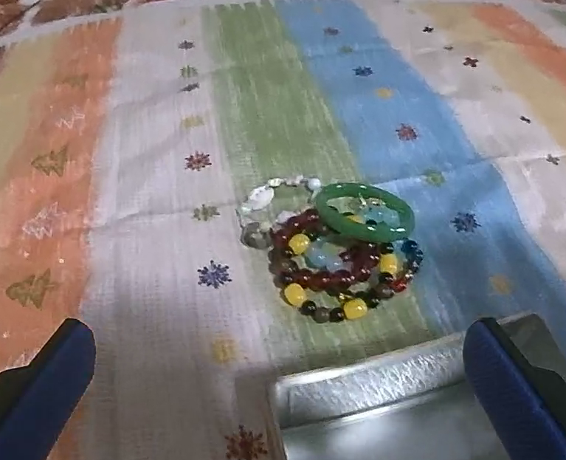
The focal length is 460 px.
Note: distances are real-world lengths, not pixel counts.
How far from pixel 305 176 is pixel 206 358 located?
0.563 ft

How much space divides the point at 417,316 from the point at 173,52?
412 mm

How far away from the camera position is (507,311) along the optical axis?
0.904 ft

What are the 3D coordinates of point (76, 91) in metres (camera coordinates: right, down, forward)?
(-0.230, -0.151, 0.450)

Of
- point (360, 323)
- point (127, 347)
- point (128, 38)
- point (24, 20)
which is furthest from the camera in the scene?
point (24, 20)

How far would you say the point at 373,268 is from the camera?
0.980 feet

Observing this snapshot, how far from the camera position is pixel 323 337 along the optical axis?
0.893ft

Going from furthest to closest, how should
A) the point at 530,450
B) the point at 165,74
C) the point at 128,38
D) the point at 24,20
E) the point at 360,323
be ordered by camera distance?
the point at 24,20
the point at 128,38
the point at 165,74
the point at 360,323
the point at 530,450

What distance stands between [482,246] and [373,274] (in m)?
0.090

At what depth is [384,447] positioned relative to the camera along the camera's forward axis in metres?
0.222

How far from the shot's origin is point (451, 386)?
0.241m

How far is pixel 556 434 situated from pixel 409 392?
0.174m

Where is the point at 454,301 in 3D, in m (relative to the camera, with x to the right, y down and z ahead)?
(0.114, 0.049, 0.286)

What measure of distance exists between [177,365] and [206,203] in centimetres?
13.4

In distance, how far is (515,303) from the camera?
28.0 centimetres

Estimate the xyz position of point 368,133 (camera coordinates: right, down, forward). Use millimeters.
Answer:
(78, -87, 402)

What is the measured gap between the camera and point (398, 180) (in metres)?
0.362

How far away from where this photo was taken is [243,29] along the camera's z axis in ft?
1.795

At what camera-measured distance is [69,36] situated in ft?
1.786

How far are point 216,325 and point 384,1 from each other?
577mm

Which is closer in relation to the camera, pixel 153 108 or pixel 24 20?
pixel 153 108

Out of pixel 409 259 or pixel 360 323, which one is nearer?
pixel 360 323
